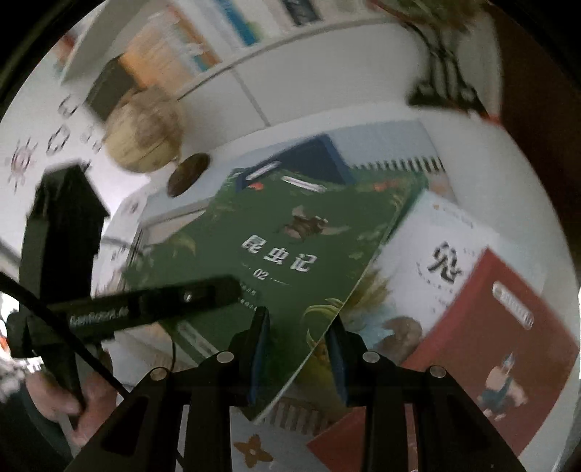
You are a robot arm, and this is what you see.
Give the depth of the green insect book at (275, 250) relative to the camera. I need it in m. Digits only.
Answer: 0.164
closer one? point (117, 290) / point (195, 324)
Answer: point (195, 324)
From where the camera stands, is point (126, 182) or point (106, 284) closer?
Answer: point (106, 284)
Say whether point (167, 234) sits closer to the lens than point (188, 237) does.
Answer: No
Compute the depth of point (294, 100) in camera coordinates. I need it in m. Digits only.
Answer: 0.371
How far is point (195, 324) from the green insect book at (275, 250) (m)? Digits only.
Answer: 0.078
How far would I have to move to get from point (167, 234) to point (188, 237) in a straight line (m)? Digits only.
Answer: 0.258
